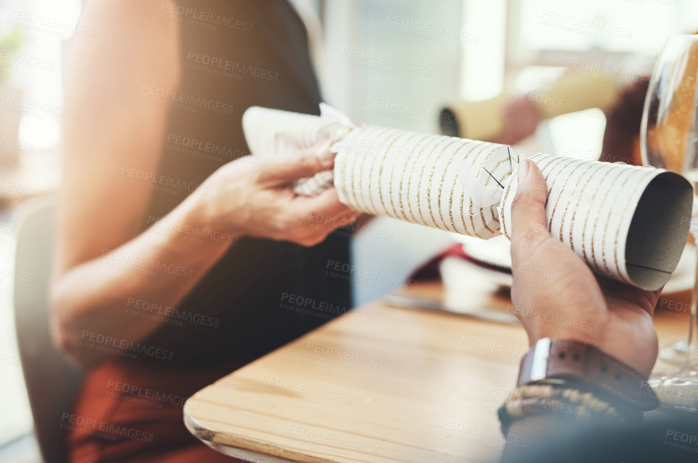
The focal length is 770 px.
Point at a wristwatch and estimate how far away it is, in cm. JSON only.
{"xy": [586, 372], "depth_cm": 38.2}
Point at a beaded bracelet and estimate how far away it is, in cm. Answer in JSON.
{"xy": [557, 404], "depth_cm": 37.6}
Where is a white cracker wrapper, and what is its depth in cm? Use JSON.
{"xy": [487, 188], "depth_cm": 40.4}
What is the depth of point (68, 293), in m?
0.55
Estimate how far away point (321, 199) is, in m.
0.49
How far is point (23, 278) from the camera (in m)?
0.55
